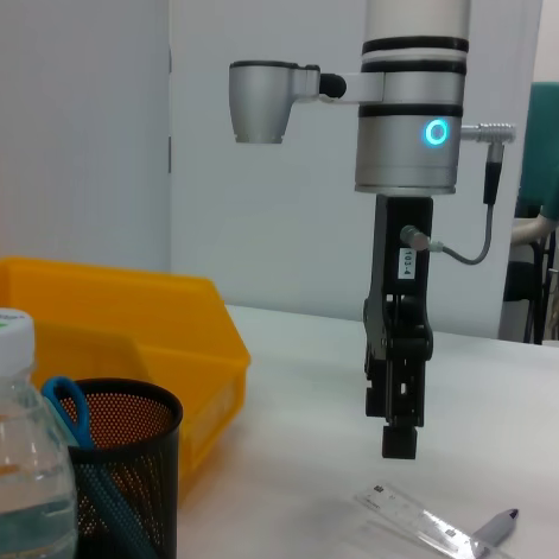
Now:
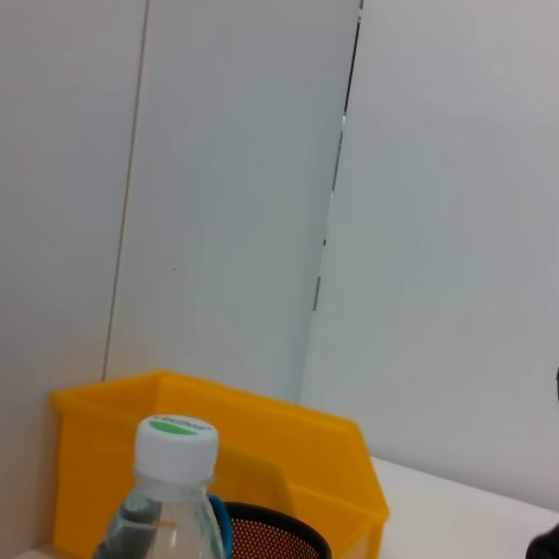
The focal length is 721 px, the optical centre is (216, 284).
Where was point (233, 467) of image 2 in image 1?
[85, 344]
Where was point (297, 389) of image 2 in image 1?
[162, 254]
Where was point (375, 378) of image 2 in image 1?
[235, 231]
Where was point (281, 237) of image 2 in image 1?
[120, 100]
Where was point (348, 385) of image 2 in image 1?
[210, 242]
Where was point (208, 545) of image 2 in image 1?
[41, 430]
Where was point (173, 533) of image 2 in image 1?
[1, 426]
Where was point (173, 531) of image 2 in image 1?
[1, 424]
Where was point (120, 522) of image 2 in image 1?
out of view
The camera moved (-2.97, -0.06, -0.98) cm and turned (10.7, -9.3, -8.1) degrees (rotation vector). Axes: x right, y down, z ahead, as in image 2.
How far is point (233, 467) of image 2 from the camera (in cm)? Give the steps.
Match in image 1: (85, 344)
Lens distortion: small
Corrected for the turn = (85, 344) rotated by (-10.7, 9.3, 8.1) degrees = (184, 470)
Parallax in x = 184 - 233 = -49 px
Pixels from centre = 184 - 216 = -32 px
Depth = (focal length * move right - pixels from centre * move ahead) / parallax = (721 * (-2.97) - (-32) * (-0.98)) / (-49) = (-2141.37 - 31.36) / (-49) = -2172.73 / (-49) = 44.3 cm
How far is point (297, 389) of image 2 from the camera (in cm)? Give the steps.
Match in image 1: (162, 254)
Lens distortion: small
Corrected for the turn = (162, 254) rotated by (-10.7, 9.3, 8.1) degrees = (274, 390)
Parallax in x = 274 - 297 = -23 px
Pixels from centre = 274 - 216 = 58 px
Depth = (focal length * move right - pixels from centre * move ahead) / parallax = (721 * (-2.97) - 58 * (-0.98)) / (-23) = (-2141.37 - (-56.84)) / (-23) = -2084.53 / (-23) = 90.6 cm
